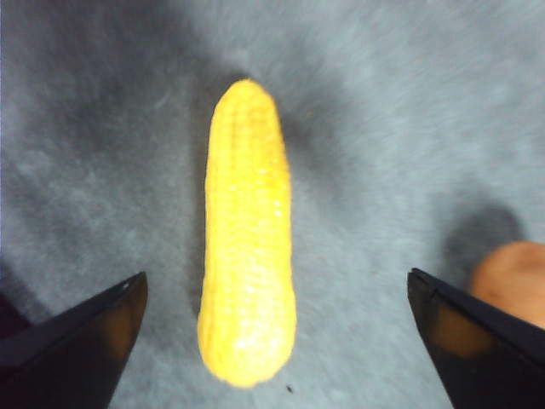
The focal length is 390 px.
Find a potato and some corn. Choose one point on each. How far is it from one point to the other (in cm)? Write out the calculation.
Potato: pixel (514, 276), depth ≈ 17.9 cm
Corn: pixel (247, 234), depth ≈ 16.9 cm
Difference across the image ≈ 12.4 cm
Depth difference = 17.9 - 16.9 = 1.0 cm
Straight-line distance = √(difference across the image² + depth difference²) = √(12.4² + 1.0²) = 12.4 cm
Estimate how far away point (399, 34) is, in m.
0.21
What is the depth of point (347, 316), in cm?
21.2
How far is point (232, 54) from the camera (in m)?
0.20
